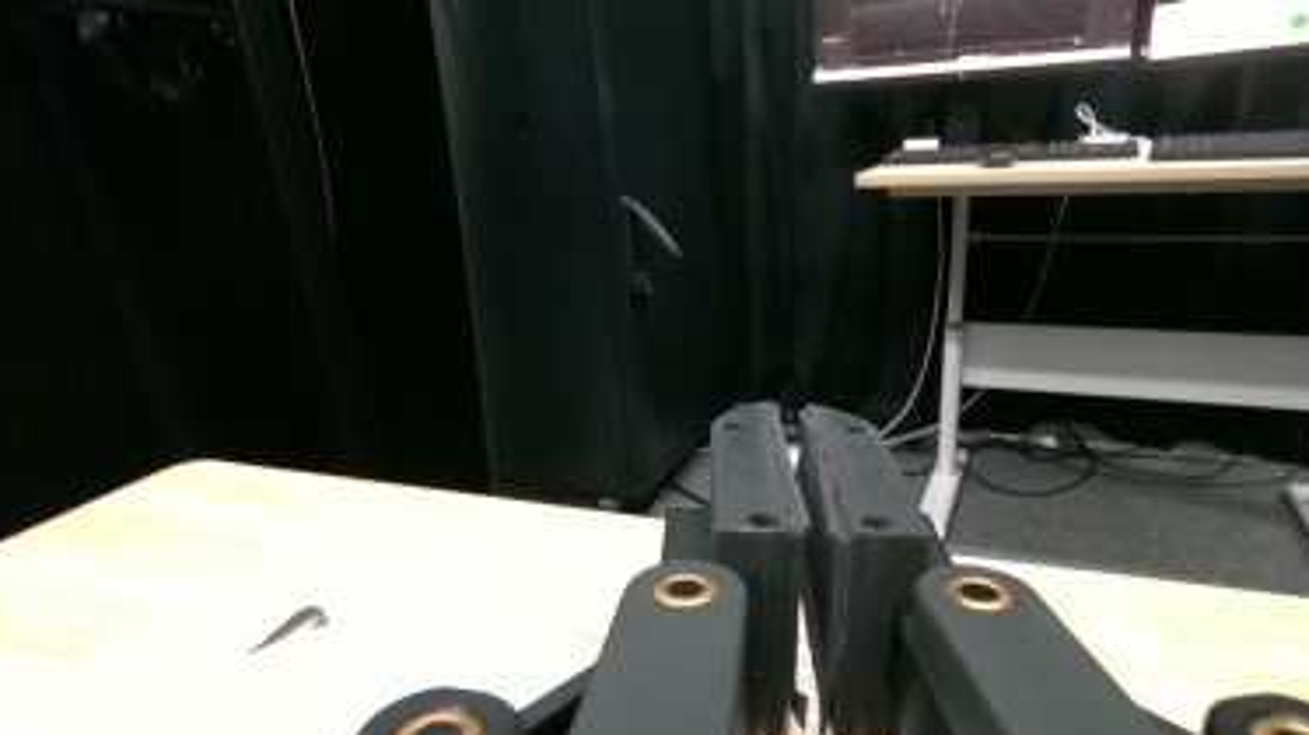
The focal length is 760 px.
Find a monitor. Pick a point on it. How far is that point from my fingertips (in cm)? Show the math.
Where the fingertips would meet: pixel (783, 464), depth ~ 11.2 cm
Monitor: pixel (880, 40), depth ~ 150.7 cm
Ahead = object depth - fingertip depth = 150.7 - 11.2 = 139.5 cm
Right of the fingertips ~ 30.4 cm
Down from the fingertips ~ -76.2 cm
Distance = sqrt(ahead**2 + right**2 + down**2) = sqrt(139.5**2 + 30.4**2 + (-76.2)**2) = 161.8 cm
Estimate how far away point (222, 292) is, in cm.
129.6
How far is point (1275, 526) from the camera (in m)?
1.50
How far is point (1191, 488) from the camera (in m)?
1.67
